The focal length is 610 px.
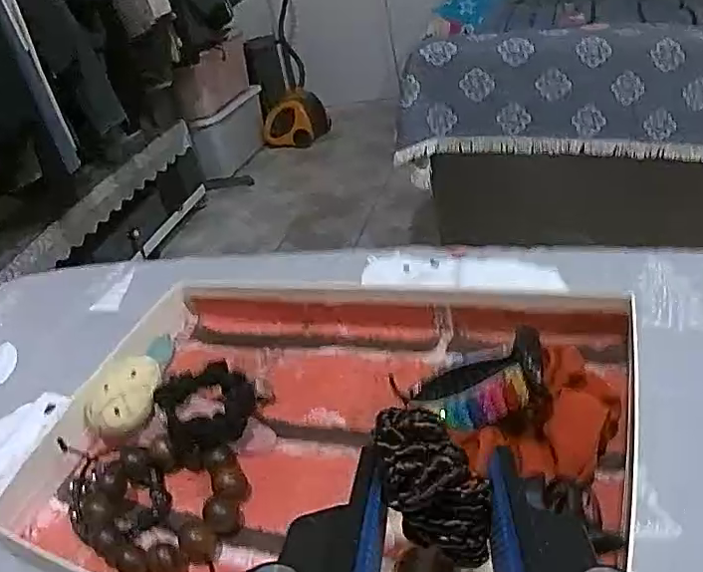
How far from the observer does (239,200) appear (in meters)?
2.70

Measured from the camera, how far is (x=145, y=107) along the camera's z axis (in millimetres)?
2344

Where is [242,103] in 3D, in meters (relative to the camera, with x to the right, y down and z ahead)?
(-0.569, -0.928, 3.016)

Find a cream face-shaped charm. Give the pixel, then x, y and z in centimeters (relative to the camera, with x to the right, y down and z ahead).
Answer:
(119, 393), at (-14.1, 6.2, 34.9)

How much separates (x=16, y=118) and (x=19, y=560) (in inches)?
60.92

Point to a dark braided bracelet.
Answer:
(432, 492)

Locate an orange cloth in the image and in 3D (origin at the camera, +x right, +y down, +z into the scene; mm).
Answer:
(574, 424), at (100, 62, 261)

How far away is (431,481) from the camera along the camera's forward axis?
0.400ft

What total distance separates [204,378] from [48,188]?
1.62m

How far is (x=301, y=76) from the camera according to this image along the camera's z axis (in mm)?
3262

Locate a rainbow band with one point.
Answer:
[478, 401]

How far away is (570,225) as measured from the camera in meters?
1.50

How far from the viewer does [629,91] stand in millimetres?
1282

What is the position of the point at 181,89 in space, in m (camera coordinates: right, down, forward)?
(-0.799, -0.905, 2.677)

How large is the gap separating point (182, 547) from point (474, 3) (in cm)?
252.4

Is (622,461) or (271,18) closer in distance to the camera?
(622,461)

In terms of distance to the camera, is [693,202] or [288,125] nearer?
[693,202]

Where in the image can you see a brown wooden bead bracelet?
(161, 511)

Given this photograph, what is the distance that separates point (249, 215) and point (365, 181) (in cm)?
51.0

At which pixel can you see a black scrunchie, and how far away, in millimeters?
(207, 401), 361 millimeters

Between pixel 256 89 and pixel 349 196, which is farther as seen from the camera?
pixel 256 89

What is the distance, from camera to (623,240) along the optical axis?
147.5 cm

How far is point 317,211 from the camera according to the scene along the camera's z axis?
244.4 centimetres
